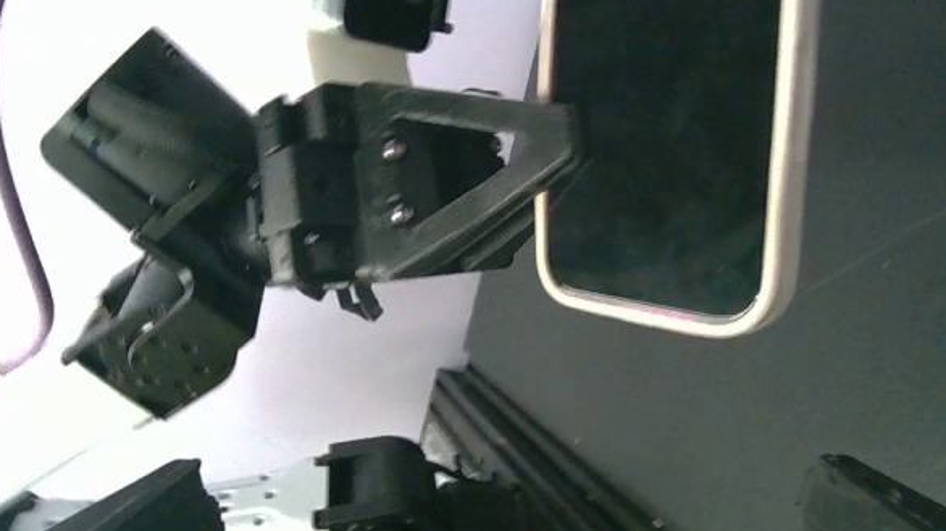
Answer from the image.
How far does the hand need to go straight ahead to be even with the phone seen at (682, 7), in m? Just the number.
0.095
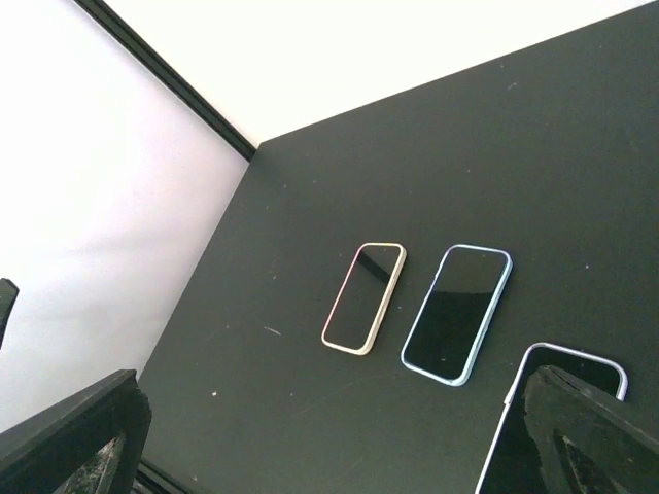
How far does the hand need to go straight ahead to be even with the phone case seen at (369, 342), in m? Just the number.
0.307
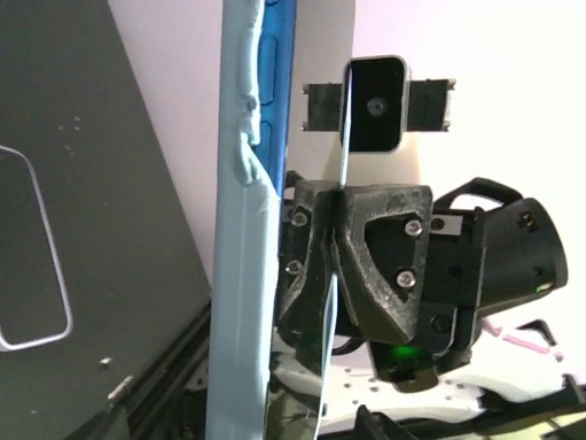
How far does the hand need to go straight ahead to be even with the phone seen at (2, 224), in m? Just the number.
0.228
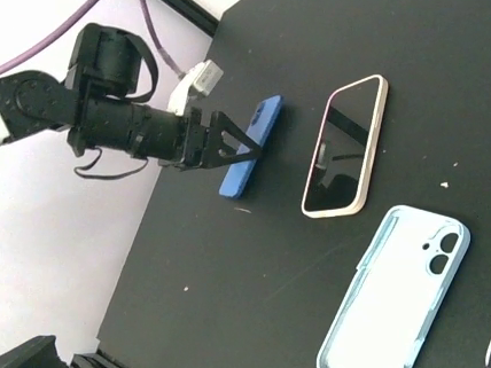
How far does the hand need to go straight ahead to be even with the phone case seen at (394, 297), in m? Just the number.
0.206
